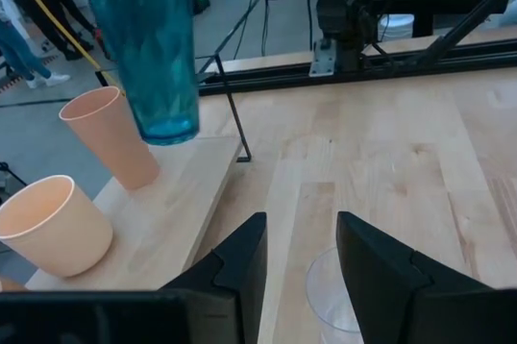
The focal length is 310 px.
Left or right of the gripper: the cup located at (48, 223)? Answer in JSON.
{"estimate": "left"}
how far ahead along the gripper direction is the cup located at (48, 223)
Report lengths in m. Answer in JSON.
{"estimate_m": 0.163}
